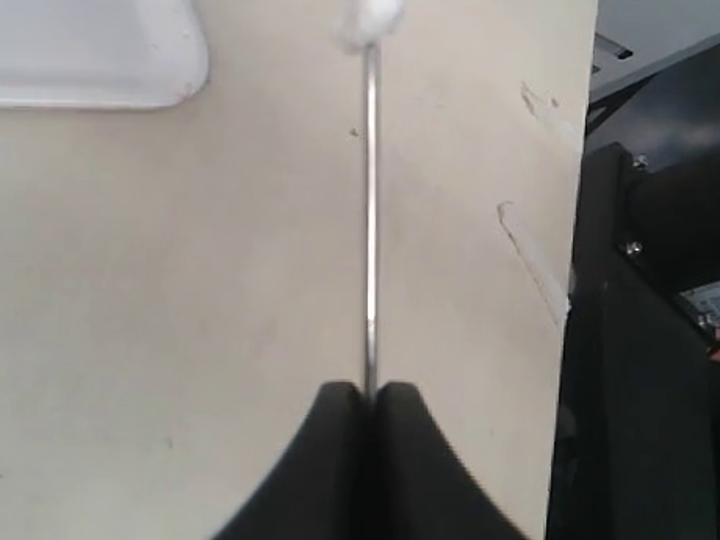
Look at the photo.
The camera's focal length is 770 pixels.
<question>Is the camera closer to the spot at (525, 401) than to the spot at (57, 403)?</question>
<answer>No.</answer>
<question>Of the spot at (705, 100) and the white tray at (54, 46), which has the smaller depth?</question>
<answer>The white tray at (54, 46).</answer>
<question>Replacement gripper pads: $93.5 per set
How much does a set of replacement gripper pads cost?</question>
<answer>A set of replacement gripper pads costs $93.5.</answer>
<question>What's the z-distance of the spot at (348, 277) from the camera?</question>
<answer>306 millimetres.</answer>
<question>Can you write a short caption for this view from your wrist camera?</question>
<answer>A black gripper holds a thin metal rod with a white tip over a beige tabletop.</answer>
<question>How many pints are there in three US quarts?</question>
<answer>There are six pints in three US quarts.</answer>
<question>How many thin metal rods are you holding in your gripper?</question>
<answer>Just one</answer>
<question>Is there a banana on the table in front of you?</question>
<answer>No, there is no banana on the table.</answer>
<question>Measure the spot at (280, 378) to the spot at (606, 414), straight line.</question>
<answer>186 millimetres.</answer>
